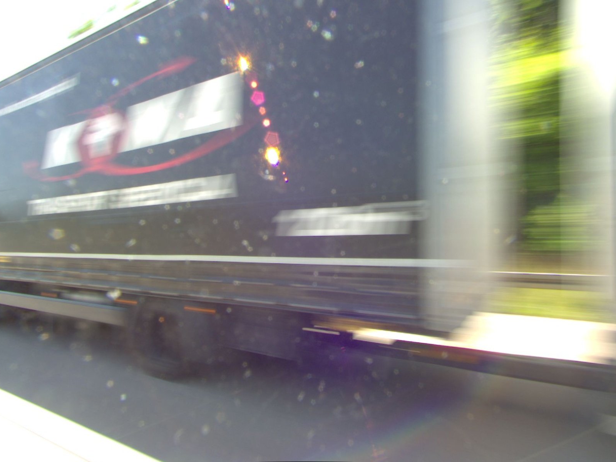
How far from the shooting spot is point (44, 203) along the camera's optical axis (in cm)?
525

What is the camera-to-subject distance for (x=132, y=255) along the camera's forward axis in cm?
418

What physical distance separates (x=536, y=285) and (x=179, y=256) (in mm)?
7104

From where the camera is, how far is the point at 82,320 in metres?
5.30

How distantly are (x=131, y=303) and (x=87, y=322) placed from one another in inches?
50.2

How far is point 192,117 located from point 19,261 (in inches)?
154

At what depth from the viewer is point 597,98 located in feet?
7.18

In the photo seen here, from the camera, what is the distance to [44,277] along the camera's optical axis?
5.22 m

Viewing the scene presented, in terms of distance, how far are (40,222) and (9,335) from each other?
2.15m

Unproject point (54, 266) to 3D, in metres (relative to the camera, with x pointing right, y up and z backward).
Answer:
(-3.41, -0.46, -5.03)

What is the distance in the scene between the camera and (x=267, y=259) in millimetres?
3199

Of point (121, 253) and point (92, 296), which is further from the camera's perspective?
point (92, 296)

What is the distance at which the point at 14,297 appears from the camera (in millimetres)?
5706

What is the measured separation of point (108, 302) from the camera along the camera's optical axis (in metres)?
4.64

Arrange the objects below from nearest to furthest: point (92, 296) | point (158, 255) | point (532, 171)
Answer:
point (158, 255) → point (92, 296) → point (532, 171)

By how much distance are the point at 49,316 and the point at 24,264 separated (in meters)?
1.09

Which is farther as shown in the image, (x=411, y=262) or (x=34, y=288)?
(x=34, y=288)

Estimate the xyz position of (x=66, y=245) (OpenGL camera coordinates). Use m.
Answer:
(-3.18, -0.18, -4.93)

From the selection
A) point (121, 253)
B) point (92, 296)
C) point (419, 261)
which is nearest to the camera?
point (419, 261)

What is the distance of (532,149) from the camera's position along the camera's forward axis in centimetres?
1135

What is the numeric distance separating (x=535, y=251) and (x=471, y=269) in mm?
10693

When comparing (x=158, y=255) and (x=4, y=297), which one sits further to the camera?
(x=4, y=297)

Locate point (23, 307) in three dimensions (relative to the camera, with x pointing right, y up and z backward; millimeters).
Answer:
(-4418, -1150, -5798)
